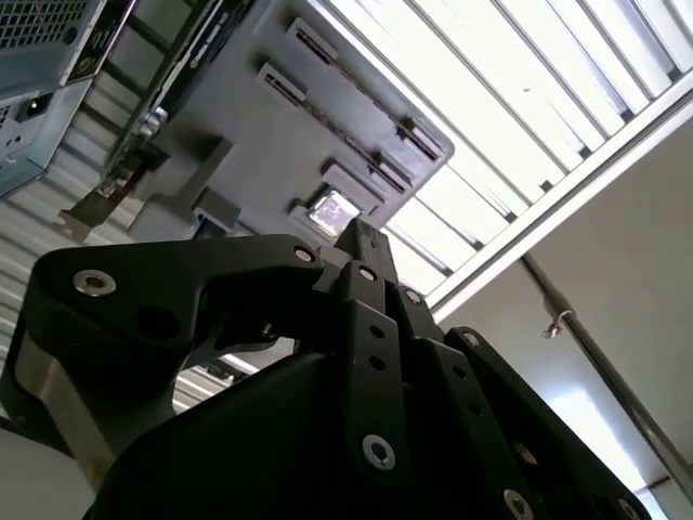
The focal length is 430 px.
the point at <79, 148> depth estimate:
0.350 metres.
the point at <118, 445> range from camera:
0.061 metres.
the point at <572, 261> distance from viewpoint:
1.236 metres.
farther target (the point at <418, 48>, the point at <300, 406>):
The point at <418, 48>.
further back: the point at <584, 35> or the point at <159, 98>:
The point at <584, 35>.
spatial distance the point at <118, 445> to the point at <572, 261>:
1.364 metres.
